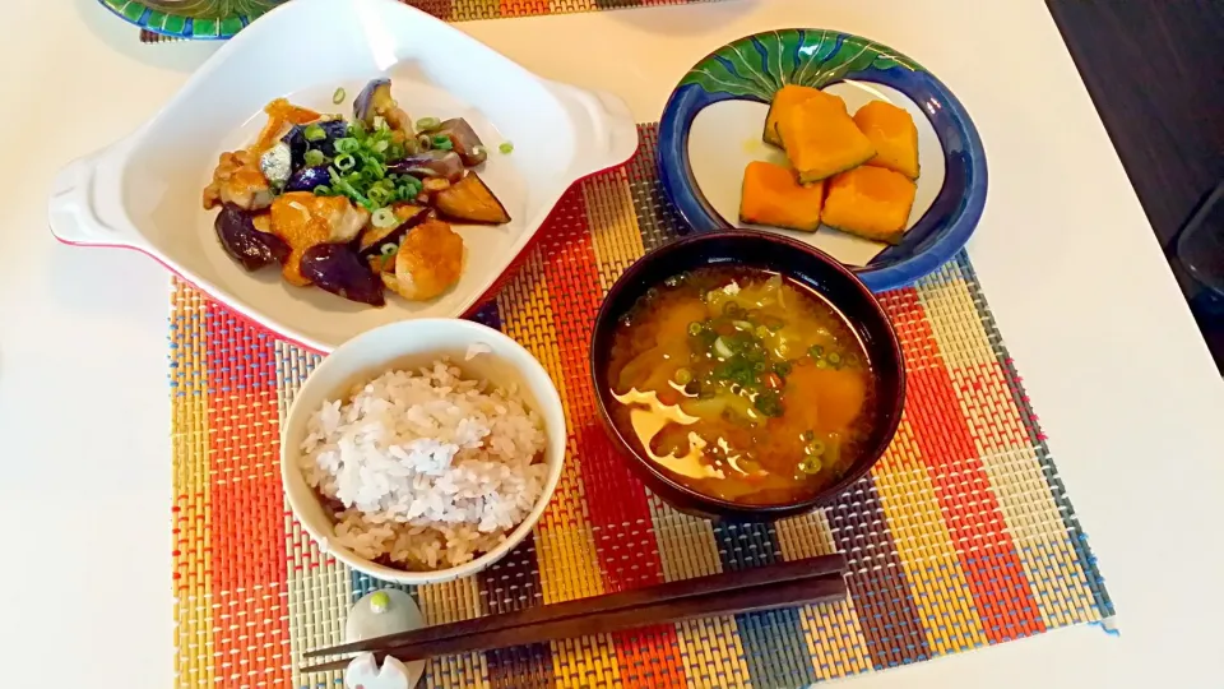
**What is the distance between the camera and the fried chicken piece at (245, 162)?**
Around 54 cm.

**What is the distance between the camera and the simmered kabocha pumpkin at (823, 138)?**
Around 53 cm.

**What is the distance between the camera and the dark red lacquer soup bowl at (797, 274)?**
Around 48 cm.

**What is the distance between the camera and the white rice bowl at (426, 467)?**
Around 43 cm.

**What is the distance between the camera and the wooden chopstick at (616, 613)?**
Around 43 cm.

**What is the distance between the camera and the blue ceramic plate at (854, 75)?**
Around 58 cm.

